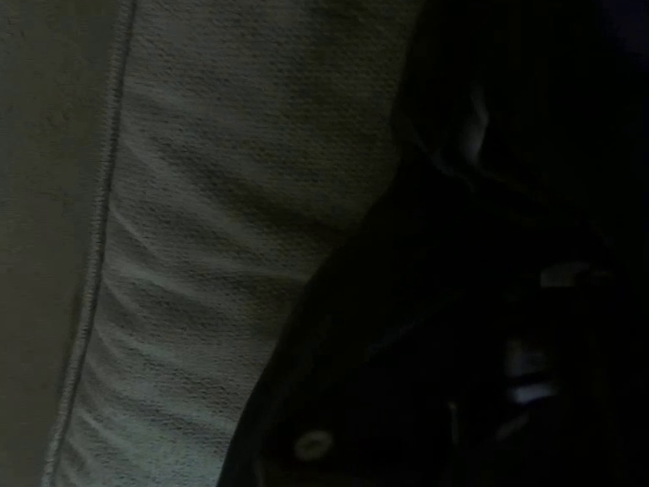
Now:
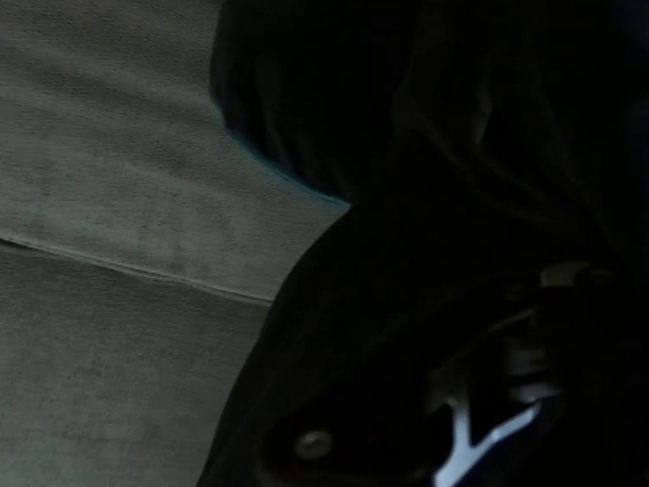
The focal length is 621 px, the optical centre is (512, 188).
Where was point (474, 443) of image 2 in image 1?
moved
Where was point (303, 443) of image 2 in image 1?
on the gripper
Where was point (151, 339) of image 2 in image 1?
out of view
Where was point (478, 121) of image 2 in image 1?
moved
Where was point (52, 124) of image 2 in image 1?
out of view
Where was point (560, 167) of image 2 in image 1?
moved
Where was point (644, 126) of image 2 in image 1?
moved
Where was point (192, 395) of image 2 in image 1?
out of view
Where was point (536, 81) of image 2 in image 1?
moved
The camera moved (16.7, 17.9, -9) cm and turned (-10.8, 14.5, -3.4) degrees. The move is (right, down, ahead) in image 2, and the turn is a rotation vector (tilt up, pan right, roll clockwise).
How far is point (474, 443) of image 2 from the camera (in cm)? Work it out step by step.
In image 1: it moved, so can't triangulate
Depth by eye ~ 11.0 cm
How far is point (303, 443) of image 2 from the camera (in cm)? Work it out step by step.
In image 1: it moves with the camera, so can't triangulate
Depth by eye ~ 8.3 cm
